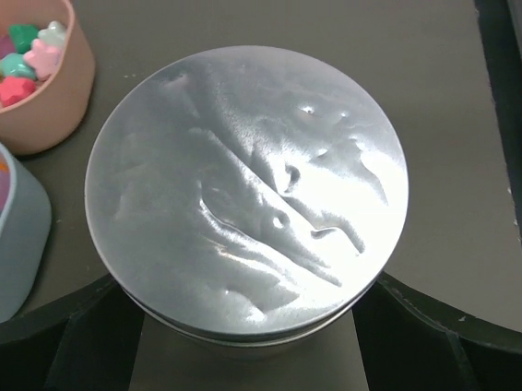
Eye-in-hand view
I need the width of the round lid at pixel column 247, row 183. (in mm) That'd be about 81 millimeters.
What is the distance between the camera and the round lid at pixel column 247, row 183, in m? Its depth is about 0.089 meters.
